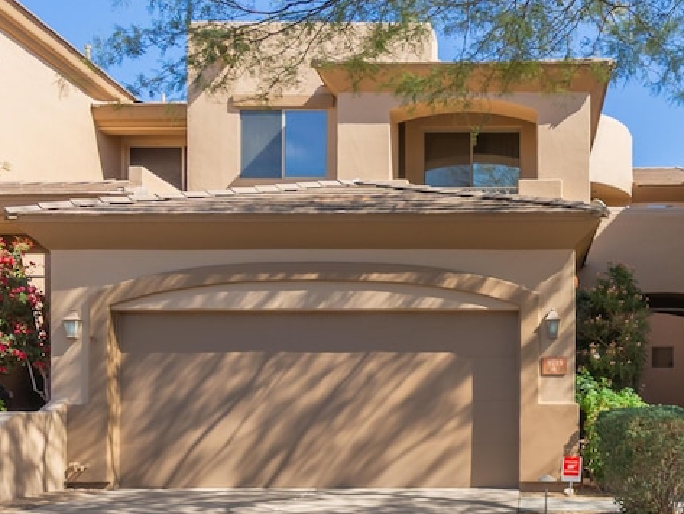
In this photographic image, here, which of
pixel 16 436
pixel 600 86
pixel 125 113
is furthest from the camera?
pixel 125 113

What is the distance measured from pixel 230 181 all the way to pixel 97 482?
8702 mm

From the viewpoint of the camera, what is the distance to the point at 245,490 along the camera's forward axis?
12702 millimetres

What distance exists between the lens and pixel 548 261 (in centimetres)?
1268

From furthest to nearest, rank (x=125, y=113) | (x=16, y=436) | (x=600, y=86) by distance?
(x=125, y=113) > (x=600, y=86) > (x=16, y=436)

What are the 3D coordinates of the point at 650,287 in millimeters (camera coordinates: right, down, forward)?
(5302, 523, 17082)

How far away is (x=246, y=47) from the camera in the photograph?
1095 cm

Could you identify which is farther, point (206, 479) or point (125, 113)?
point (125, 113)

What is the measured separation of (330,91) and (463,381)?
880cm

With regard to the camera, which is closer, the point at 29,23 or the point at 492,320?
the point at 492,320

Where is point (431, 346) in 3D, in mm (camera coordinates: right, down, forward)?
(1158, 1158, 12813)

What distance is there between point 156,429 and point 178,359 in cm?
94

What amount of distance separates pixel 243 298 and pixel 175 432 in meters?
1.94

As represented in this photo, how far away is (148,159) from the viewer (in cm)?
2464

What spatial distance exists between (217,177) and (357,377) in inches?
326

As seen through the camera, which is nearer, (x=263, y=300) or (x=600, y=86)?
(x=263, y=300)

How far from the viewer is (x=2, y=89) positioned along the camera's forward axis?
19.2m

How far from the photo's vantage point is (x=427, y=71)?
17.6 meters

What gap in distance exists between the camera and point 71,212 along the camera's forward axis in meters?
12.5

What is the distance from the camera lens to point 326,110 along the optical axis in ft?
66.2

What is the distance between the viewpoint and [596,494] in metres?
12.2

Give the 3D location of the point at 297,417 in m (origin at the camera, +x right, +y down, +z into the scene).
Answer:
(-0.58, 2.07, 12.82)

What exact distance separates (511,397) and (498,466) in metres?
0.90
